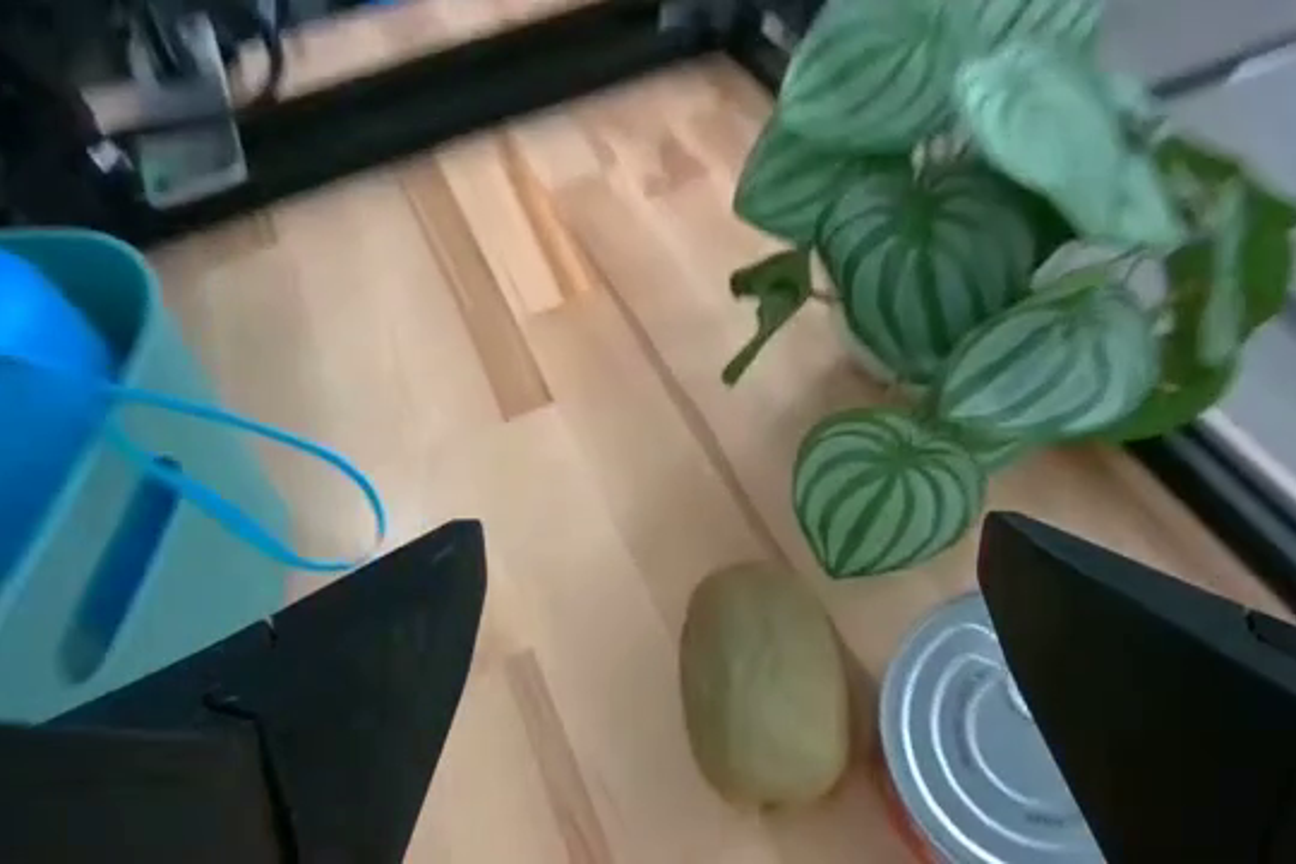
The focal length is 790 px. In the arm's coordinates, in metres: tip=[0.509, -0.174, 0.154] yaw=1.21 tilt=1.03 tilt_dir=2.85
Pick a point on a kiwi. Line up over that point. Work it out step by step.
Kiwi: pixel (764, 680)
Going straight down, the gripper lands at: (777, 785)
Gap right in the image ~ -0.002 m
Gap up in the image ~ 0.024 m
Image right, in the arm's axes = (cos(yaw), sin(yaw)) = (cos(1.21), sin(1.21)) = (0.353, 0.936)
Image up, in the arm's axes = (-sin(yaw), cos(yaw)) = (-0.936, 0.353)
Move = gap right * image right + gap up * image up = -0.002 * (0.353, 0.936) + 0.024 * (-0.936, 0.353) = (-0.023, 0.007) m
Target = tip + move = (0.509, -0.174) + (-0.023, 0.007) = (0.486, -0.167) m
Length of the move = sqrt((-0.023)**2 + 0.007**2) = 0.024 m
Already lined up (within 0.02 m)? 0.024 >= 0.02, so no
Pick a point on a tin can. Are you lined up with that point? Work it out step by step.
Tin can: pixel (997, 745)
Going straight down, the gripper lands at: (777, 785)
Gap right in the image ~ 0.059 m
Gap up in the image ~ 0.010 m
Image right, in the arm's axes = (cos(yaw), sin(yaw)) = (cos(1.21), sin(1.21)) = (0.353, 0.936)
Image up, in the arm's axes = (-sin(yaw), cos(yaw)) = (-0.936, 0.353)
Move = gap right * image right + gap up * image up = 0.059 * (0.353, 0.936) + 0.010 * (-0.936, 0.353) = (0.011, 0.059) m
Target = tip + move = (0.509, -0.174) + (0.011, 0.059) = (0.520, -0.115) m
Length of the move = sqrt(0.011**2 + 0.059**2) = 0.060 m
Lined up (within 0.02 m)? 0.060 >= 0.02, so no
